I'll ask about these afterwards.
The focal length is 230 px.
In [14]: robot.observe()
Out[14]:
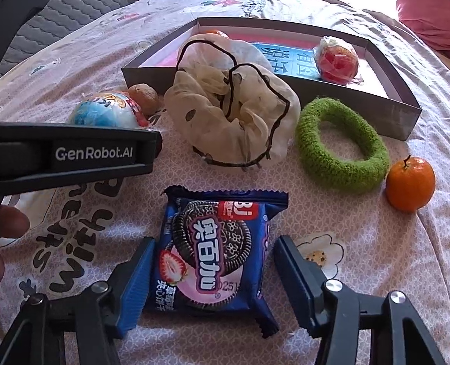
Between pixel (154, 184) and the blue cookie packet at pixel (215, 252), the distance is 6.8 cm.
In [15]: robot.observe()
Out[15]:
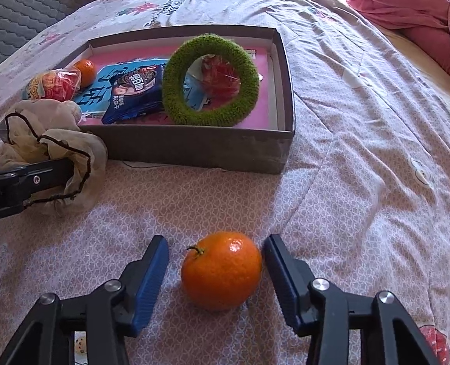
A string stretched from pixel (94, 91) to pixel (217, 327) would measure 26.9 cm.
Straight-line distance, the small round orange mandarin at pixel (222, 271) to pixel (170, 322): 4.6 cm.
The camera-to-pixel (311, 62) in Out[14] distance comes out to 25.9 cm.
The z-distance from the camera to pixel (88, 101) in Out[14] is 11.6 cm.
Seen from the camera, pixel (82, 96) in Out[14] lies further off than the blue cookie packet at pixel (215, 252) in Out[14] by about 14.3 cm.
